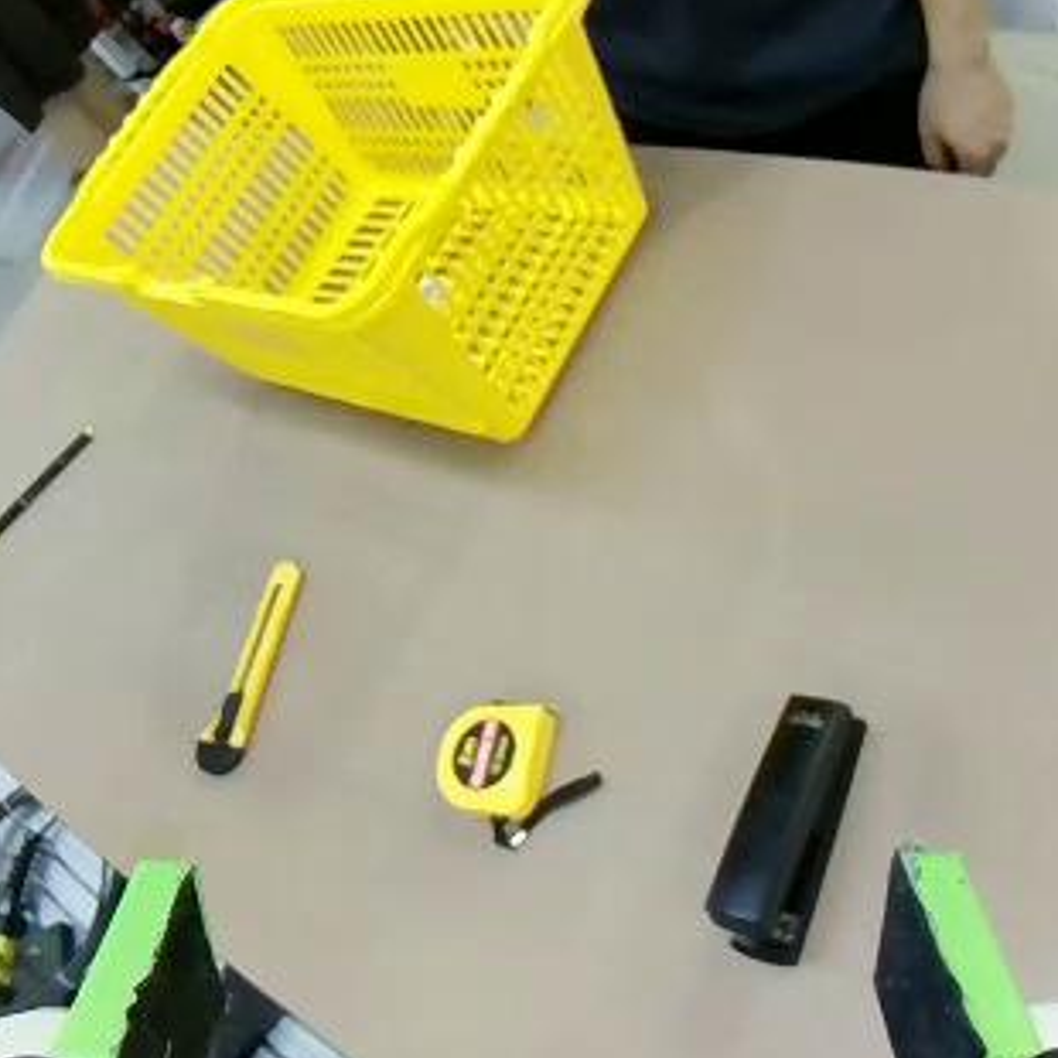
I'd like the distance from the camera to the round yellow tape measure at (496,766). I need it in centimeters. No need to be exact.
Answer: 63 cm
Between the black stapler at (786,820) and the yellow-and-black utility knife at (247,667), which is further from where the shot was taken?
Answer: the yellow-and-black utility knife
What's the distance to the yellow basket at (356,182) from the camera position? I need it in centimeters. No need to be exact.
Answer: 95 cm
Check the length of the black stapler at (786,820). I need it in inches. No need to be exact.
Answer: 5 in
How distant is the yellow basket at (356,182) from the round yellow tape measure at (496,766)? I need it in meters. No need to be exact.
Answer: 0.51 m
